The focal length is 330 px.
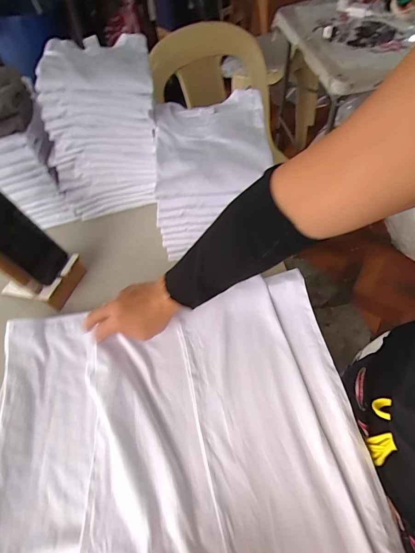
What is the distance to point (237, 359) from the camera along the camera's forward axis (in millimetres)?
535

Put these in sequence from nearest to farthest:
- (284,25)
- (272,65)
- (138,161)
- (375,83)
(138,161)
(375,83)
(284,25)
(272,65)

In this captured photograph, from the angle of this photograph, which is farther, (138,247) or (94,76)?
(138,247)

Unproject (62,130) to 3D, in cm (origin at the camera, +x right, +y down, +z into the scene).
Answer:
(-25.4, -25.5, 58.6)

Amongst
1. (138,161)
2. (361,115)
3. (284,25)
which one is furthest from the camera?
(284,25)

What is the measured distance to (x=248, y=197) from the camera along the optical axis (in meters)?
0.37

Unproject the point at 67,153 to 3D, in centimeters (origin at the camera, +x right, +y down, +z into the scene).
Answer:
(-26.1, -22.9, 62.3)

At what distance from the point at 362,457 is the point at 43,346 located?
51.0 centimetres

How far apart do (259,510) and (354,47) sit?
129.9 centimetres

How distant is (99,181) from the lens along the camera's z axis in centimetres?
68.3

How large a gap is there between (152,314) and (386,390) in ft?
1.09

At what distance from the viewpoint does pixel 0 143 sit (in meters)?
0.58

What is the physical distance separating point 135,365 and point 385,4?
1490mm

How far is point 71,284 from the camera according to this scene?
628mm

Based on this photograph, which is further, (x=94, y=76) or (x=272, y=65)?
(x=272, y=65)

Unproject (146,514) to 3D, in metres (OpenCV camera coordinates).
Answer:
(-0.078, 0.303, 0.426)

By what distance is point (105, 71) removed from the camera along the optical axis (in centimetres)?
55.0

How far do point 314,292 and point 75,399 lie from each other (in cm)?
118.5

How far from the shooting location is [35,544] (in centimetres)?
42.2

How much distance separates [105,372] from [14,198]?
40.8 cm

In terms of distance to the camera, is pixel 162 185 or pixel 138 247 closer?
pixel 162 185

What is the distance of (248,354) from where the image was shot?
0.54 meters

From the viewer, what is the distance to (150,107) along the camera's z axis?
0.58 meters
